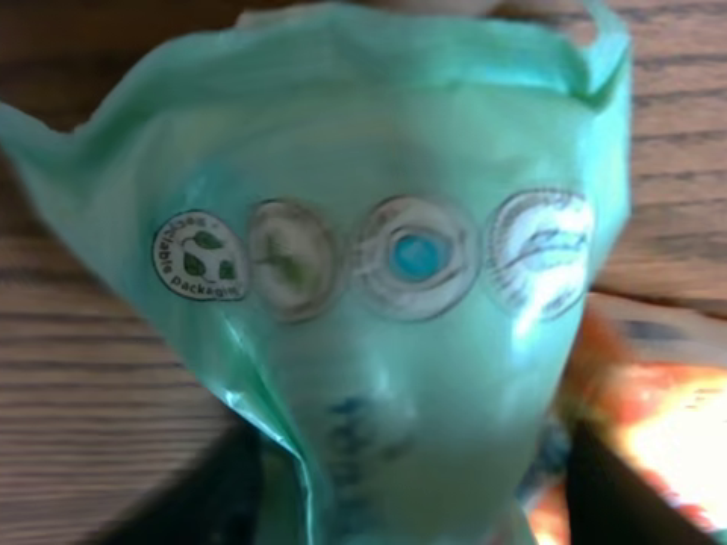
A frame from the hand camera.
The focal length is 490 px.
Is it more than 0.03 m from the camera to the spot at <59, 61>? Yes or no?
Yes.
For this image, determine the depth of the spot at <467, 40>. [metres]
0.060 m.
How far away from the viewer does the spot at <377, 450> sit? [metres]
0.067 m.
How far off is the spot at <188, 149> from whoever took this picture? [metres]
0.063 m.
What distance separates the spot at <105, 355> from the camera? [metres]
0.099 m.
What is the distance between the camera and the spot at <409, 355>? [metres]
0.063 m.
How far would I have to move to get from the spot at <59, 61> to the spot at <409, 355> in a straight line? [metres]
0.062 m.
